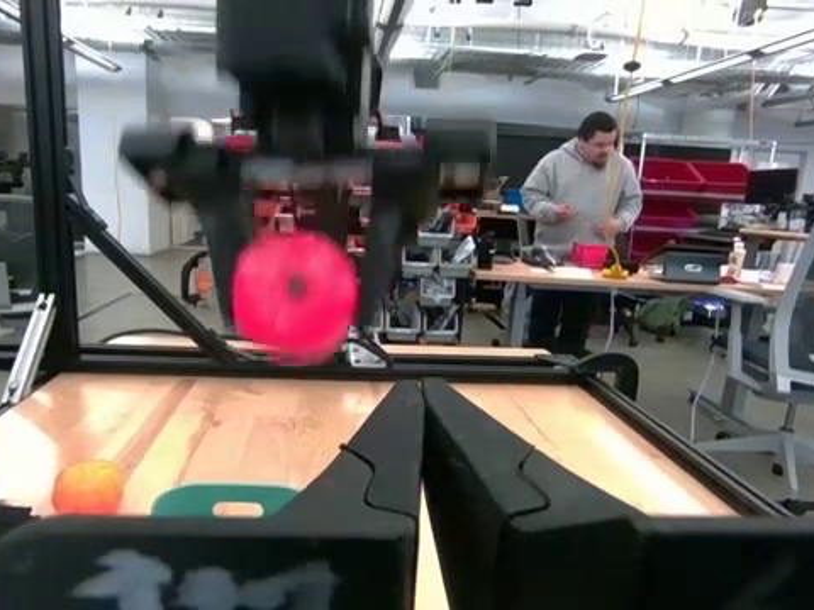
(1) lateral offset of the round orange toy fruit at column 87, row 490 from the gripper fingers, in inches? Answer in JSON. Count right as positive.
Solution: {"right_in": -9}
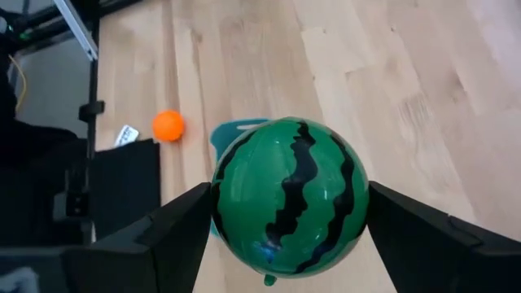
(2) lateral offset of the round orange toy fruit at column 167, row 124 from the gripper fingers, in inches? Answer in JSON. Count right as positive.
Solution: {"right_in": -6}
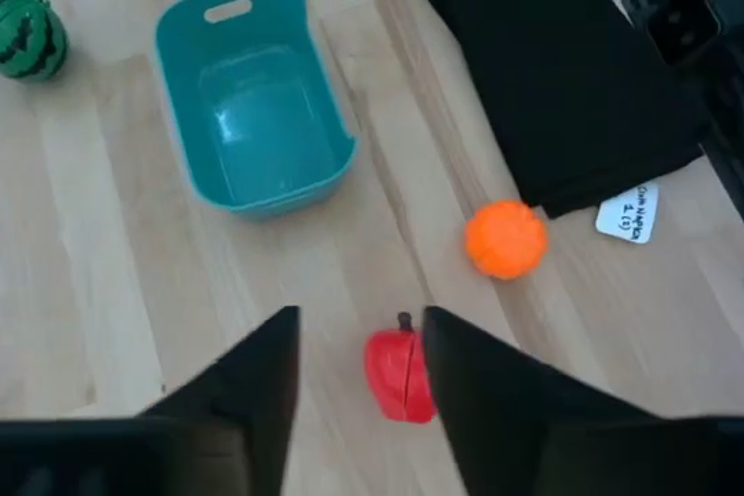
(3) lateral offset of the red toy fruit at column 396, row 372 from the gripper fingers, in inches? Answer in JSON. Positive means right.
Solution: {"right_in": 1}
